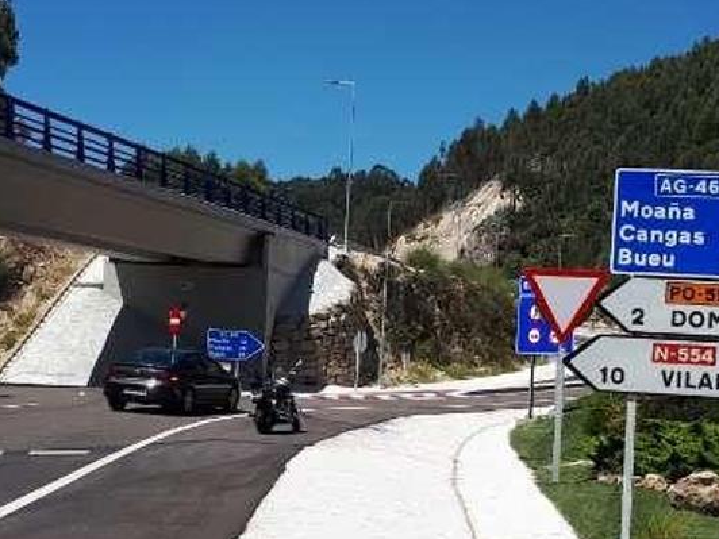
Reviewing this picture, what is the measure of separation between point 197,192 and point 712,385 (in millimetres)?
38984

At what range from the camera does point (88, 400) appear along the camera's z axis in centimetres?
3491

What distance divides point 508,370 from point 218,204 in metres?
23.6

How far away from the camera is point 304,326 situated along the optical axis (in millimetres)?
54042

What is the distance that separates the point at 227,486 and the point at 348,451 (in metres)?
5.44

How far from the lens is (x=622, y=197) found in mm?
11508

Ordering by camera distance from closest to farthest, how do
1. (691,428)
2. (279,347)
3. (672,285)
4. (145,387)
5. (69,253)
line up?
(672,285) < (691,428) < (145,387) < (279,347) < (69,253)

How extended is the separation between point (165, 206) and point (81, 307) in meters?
10.3

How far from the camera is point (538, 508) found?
15225 mm

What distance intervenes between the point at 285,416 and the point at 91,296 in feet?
99.5

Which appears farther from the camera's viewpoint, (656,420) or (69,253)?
(69,253)

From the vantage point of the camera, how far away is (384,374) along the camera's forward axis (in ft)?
191

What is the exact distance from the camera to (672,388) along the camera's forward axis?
11.1m

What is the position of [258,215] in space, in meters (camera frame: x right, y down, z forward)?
(-3.69, -1.99, 54.23)

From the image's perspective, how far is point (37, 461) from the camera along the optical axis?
18555mm

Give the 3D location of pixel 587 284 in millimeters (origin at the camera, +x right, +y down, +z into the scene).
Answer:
(2267, 148, 14418)

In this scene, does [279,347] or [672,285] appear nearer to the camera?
[672,285]

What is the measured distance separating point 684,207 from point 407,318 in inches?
2020

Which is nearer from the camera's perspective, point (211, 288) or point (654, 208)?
point (654, 208)

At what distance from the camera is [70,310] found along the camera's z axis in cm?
5450

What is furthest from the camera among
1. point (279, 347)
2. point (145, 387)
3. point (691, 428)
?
point (279, 347)

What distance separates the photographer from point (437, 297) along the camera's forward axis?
215 feet

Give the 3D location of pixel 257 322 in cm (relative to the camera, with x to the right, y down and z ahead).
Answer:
(-356, 185, 5148)
